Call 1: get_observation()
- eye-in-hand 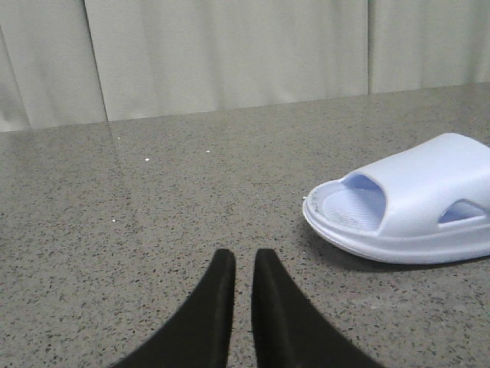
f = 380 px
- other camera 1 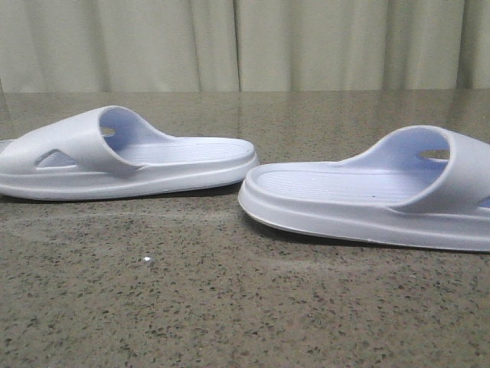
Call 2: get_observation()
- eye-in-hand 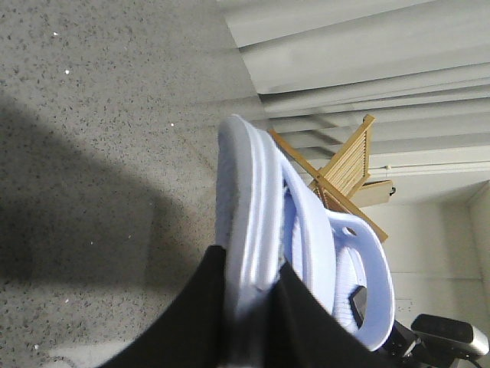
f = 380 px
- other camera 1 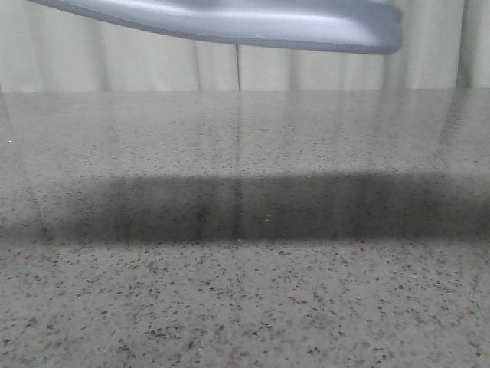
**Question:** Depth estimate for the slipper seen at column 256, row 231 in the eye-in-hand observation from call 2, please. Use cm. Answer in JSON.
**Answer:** {"value_cm": 9.7}

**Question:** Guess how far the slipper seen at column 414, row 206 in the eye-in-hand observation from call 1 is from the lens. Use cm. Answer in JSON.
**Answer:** {"value_cm": 23.0}

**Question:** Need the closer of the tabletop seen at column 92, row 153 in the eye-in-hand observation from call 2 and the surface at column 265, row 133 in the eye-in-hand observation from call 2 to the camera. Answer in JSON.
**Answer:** {"value": "surface at column 265, row 133 in the eye-in-hand observation from call 2"}

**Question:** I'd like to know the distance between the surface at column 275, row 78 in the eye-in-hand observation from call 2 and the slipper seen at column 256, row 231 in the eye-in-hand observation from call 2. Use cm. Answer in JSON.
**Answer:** {"value_cm": 81.3}

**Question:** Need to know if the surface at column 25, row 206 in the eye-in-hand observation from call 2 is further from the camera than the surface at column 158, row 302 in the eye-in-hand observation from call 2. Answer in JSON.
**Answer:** {"value": false}

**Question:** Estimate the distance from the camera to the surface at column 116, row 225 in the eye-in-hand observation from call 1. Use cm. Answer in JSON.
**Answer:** {"value_cm": 31.7}

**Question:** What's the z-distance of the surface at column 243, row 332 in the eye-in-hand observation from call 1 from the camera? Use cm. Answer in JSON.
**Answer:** {"value_cm": 20.3}

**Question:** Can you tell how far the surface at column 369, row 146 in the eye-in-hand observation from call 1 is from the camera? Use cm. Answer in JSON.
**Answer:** {"value_cm": 42.9}

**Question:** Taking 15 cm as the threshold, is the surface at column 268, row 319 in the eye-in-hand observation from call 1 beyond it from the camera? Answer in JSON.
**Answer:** {"value": false}

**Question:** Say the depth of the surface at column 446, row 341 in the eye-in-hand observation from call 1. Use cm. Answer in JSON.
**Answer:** {"value_cm": 18.8}

